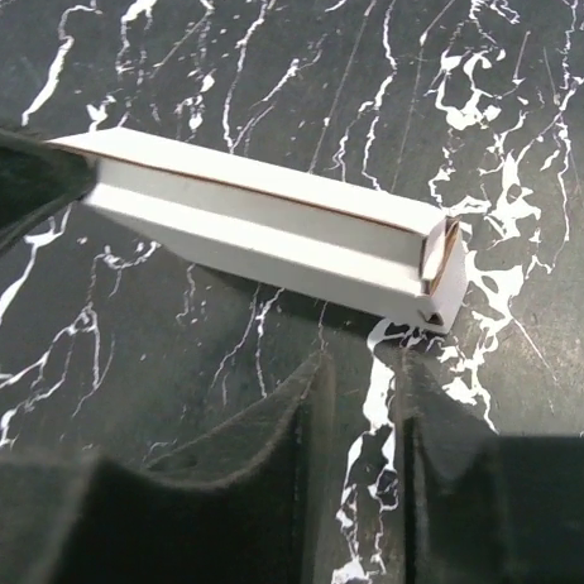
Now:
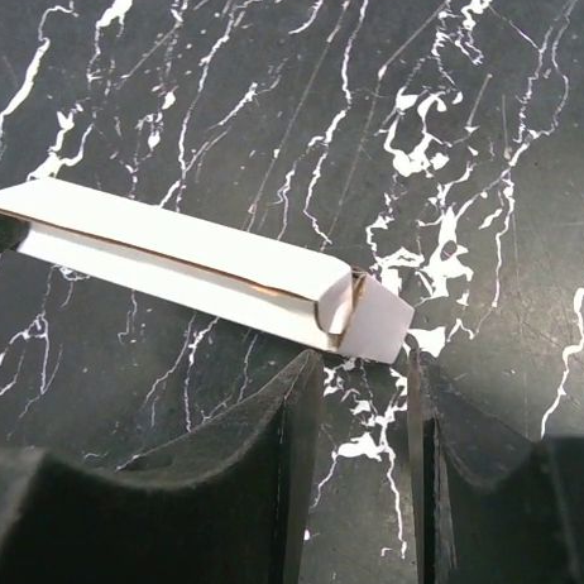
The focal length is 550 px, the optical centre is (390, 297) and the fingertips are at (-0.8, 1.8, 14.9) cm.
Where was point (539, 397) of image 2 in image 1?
out of view
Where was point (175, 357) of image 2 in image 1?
[242, 330]
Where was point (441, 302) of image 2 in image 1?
[514, 242]
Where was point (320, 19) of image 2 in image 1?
out of view
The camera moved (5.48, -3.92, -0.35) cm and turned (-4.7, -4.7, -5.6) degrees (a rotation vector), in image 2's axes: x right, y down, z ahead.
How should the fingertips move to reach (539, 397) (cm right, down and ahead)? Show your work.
Match in image 1: out of view, so can't triangulate
Estimated depth ≈ 22.3 cm
Right of the camera = (x - centre x) × depth / focal length = (539 - 390) × 22.3 / 550 = 6.0 cm
Down from the camera = (y - centre y) × depth / focal length = (397 - 297) × 22.3 / 550 = 4.1 cm
From the fingertips = (right, down, depth) - fingertips = (6.0, 4.1, 22.3) - (-0.8, 1.8, 14.9) = (6.8, 2.3, 7.4) cm
Between the fingers? no
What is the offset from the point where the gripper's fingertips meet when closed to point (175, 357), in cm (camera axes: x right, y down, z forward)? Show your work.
Match in image 1: (242, 330)
Lens distortion: small
Without the rotation = (242, 330) rotated by (4.7, 4.7, 5.6) degrees = (289, 273)
Parallax in x = 289 - 175 = 114 px
Pixels from centre = 289 - 390 = -101 px
Depth = (focal length × move right - pixels from centre × move ahead) / parallax = (550 × 5.48 - (-101) × (-0.35)) / 114 = (3014 - 35.35) / 114 = 2978.65 / 114 = 26.1 cm
Right of the camera = (x - centre x) × depth / focal length = (175 - 390) × 26.1 / 550 = -10.2 cm
Down from the camera = (y - centre y) × depth / focal length = (357 - 297) × 26.1 / 550 = 2.8 cm
From the fingertips = (right, down, depth) - fingertips = (-10.2, 2.8, 26.1) - (-0.8, 1.8, 14.9) = (-9.4, 1.0, 11.2) cm
Between the fingers? no
